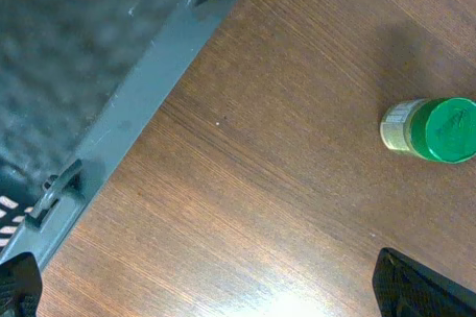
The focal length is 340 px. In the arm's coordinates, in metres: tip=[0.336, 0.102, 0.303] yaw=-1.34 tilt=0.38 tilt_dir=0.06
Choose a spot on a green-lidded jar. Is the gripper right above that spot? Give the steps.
Green-lidded jar: at (432, 128)
Going straight down, the gripper lands at: (191, 157)
Error right in the picture ≈ 0.240 m
Error up in the picture ≈ 0.037 m
Picture right, in the arm's axes = (cos(yaw), sin(yaw)) = (cos(-1.34), sin(-1.34)) = (0.229, -0.973)
Picture up, in the arm's axes = (-sin(yaw), cos(yaw)) = (0.973, 0.229)
Move = error right × picture right + error up × picture up = 0.240 × (0.229, -0.973) + 0.037 × (0.973, 0.229) = (0.091, -0.225) m
Goal = tip + move = (0.336, 0.102) + (0.091, -0.225) = (0.427, -0.123) m
Distance to move = √(0.091² + (-0.225)²) = 0.243 m
Lined up (within 0.02 m)? 0.243 ≥ 0.02, so no
